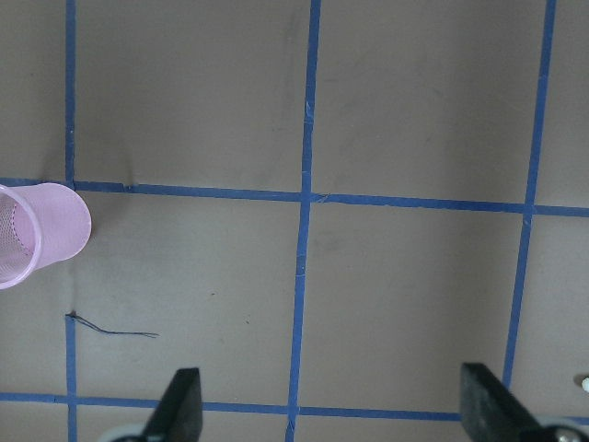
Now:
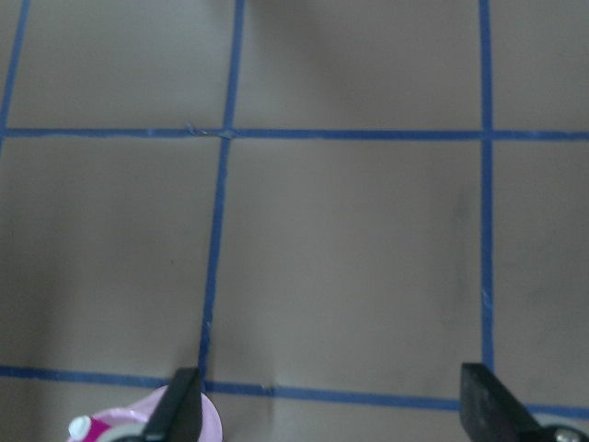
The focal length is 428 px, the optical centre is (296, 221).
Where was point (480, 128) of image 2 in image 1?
out of view
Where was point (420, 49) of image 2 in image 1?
out of view
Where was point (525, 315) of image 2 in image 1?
[341, 124]
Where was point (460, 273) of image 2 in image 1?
[291, 88]
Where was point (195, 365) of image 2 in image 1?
[63, 167]
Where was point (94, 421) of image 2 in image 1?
out of view
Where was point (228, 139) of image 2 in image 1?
out of view
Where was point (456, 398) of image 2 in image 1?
[282, 190]
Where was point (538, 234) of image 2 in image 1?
[358, 54]
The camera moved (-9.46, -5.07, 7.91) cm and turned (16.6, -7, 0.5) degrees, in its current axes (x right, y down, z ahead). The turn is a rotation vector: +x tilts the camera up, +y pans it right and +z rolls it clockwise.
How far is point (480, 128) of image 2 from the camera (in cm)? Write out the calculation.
Same point in image 1: out of view, so can't triangulate
Depth ≈ 39.2 cm
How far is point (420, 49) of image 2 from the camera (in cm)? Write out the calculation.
Same point in image 1: out of view, so can't triangulate
Depth ≈ 41.1 cm
